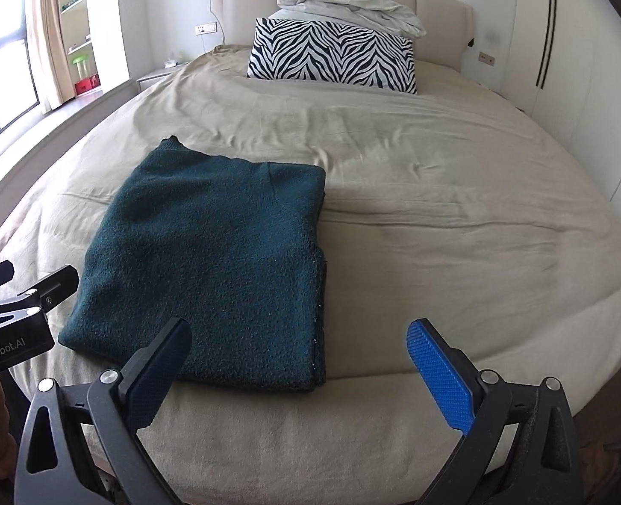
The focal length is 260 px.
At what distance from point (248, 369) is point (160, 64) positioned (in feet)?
8.200

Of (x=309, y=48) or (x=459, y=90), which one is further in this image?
(x=459, y=90)

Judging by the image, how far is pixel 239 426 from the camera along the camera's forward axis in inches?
5.92

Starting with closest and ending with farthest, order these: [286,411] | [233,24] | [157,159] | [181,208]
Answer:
[286,411]
[181,208]
[157,159]
[233,24]

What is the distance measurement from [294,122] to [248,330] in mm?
431

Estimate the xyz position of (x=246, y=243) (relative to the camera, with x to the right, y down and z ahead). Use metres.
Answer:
(-0.054, -0.007, 0.222)

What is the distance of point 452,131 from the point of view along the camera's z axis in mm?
516

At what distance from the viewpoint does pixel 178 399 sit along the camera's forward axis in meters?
0.156

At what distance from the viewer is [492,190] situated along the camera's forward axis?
0.362m

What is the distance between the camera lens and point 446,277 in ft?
0.814

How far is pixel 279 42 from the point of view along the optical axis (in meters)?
0.705

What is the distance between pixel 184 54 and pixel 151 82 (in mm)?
439

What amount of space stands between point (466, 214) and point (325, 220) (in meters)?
0.197

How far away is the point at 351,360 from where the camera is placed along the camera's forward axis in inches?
7.58

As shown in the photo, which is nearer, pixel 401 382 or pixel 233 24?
pixel 401 382

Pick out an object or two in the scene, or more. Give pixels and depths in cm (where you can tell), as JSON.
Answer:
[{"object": "padded headboard", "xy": [439, 8]}, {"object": "zebra pillow", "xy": [331, 55], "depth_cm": 72.1}, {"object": "rumpled duvet", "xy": [348, 1]}, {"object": "wide bed", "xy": [434, 208], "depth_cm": 32.1}]

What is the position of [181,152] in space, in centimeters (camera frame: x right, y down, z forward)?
(-17.9, -14.0, 31.9)

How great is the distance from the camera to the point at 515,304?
223mm
